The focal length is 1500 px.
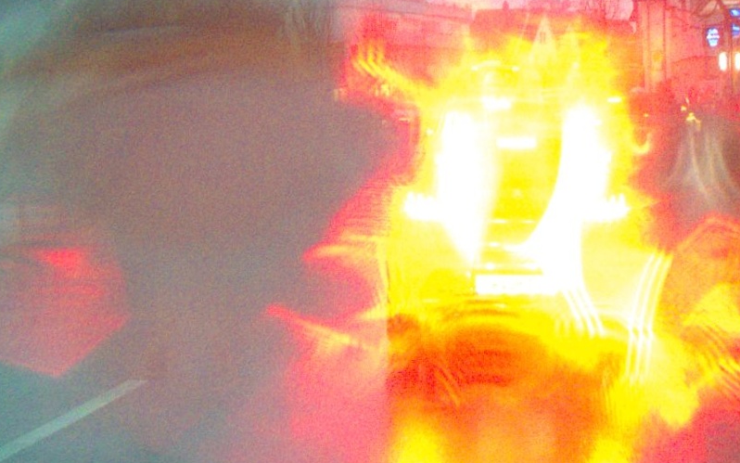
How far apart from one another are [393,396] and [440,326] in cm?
52

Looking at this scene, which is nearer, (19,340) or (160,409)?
(160,409)

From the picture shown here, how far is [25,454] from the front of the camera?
7.10 m

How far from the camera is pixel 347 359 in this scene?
9610 millimetres

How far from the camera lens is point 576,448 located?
368 inches

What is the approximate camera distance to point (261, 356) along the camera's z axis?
9.87m

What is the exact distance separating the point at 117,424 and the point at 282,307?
4486mm

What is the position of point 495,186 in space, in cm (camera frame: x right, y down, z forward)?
(79, -27, 944)

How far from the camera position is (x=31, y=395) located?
850 centimetres

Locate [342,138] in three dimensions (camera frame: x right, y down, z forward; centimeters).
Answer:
(-89, -288, 4893)

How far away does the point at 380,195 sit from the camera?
950 cm

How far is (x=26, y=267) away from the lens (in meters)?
14.9

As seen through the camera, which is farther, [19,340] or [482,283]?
[19,340]

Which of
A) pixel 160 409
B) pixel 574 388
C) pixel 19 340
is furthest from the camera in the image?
pixel 19 340

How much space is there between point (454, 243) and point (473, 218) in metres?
0.19

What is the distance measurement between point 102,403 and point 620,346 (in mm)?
3209

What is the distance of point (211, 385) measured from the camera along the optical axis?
875 centimetres

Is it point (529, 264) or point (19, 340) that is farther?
point (19, 340)

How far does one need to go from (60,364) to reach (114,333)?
43.6 inches

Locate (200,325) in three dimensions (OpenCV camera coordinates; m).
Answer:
(-1.22, 0.64, 11.17)

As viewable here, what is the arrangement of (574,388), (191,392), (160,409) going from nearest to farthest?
(160,409) < (191,392) < (574,388)

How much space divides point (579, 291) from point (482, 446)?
1093 mm

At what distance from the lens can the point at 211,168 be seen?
94.1ft
